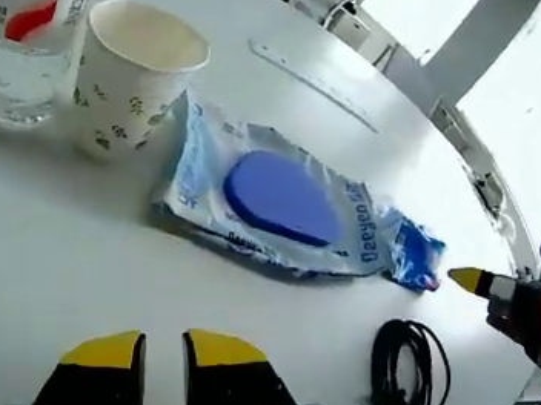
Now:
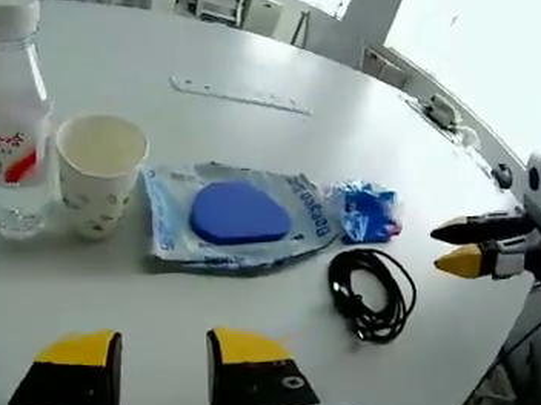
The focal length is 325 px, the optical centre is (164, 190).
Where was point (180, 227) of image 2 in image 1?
[210, 185]
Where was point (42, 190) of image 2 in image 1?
[50, 67]
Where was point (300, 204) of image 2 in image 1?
[353, 216]
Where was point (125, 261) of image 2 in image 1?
[127, 200]
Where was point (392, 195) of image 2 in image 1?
[442, 246]
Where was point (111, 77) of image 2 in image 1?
[184, 13]
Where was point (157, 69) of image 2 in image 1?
[236, 25]
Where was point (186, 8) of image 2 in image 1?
out of view
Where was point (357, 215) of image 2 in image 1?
[402, 250]
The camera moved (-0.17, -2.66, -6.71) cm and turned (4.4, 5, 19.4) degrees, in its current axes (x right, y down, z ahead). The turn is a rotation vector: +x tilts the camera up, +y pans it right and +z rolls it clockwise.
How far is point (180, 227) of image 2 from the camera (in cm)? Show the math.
Same point in image 1: (210, 185)
Lens distortion: small
With the camera's turn undone = (210, 185) rotated by (-4.4, -5, -19.4) degrees = (182, 199)
Disparity in y = 199 - 227 = -28 px
Pixels from centre = 199 - 190 = 9 px
Depth = (focal length * move down - pixels from centre * move ahead) / disparity = (325 * (-2.66) - 9 * (-6.71)) / (-28) = (-864.5 - (-60.39)) / (-28) = -804.11 / (-28) = 28.7 cm
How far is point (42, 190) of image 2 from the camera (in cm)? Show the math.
Same point in image 1: (50, 67)
Lens distortion: too large to triangulate
Estimated depth ≈ 21.9 cm
